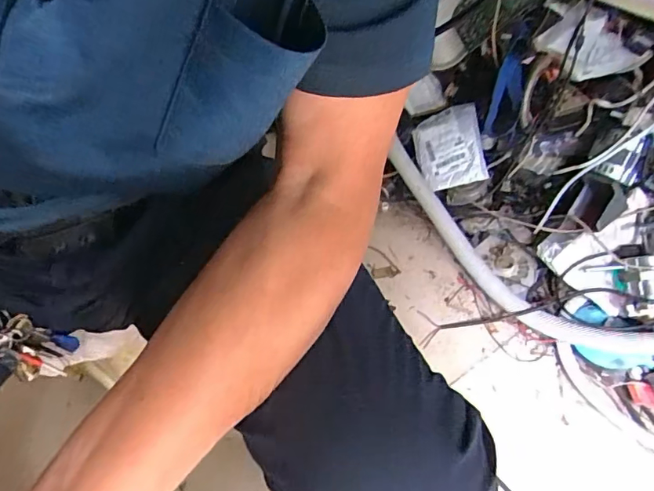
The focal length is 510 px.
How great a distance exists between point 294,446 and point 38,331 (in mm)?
315

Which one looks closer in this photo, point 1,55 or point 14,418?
point 1,55

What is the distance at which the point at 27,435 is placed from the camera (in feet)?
2.67

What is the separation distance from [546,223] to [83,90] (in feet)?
2.70

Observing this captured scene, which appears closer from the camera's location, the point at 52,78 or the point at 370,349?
the point at 52,78

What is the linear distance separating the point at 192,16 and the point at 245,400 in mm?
199

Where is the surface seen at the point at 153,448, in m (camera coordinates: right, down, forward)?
(-0.088, 0.103, 0.260)

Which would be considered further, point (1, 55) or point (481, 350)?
point (481, 350)

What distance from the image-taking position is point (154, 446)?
0.855ft

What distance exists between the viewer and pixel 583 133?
0.89 meters

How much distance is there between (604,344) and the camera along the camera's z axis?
2.632 feet

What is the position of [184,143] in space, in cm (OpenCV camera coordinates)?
(-7.5, -5.4, 27.0)

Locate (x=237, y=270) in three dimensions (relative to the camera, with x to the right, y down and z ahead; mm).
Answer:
(-52, 15, 300)

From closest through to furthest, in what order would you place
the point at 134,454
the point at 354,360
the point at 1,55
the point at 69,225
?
the point at 1,55 → the point at 134,454 → the point at 354,360 → the point at 69,225

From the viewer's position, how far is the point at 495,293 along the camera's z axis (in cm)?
88.8

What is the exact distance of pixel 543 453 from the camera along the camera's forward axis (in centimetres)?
75.7

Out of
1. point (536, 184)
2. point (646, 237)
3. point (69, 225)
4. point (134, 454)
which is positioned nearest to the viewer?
point (134, 454)

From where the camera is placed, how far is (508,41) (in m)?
0.81

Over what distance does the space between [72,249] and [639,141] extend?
817 millimetres

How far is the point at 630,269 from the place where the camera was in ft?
2.62

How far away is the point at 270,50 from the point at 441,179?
770 mm

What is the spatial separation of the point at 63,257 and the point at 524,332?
71.4 centimetres

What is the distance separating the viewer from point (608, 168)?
81.5 cm
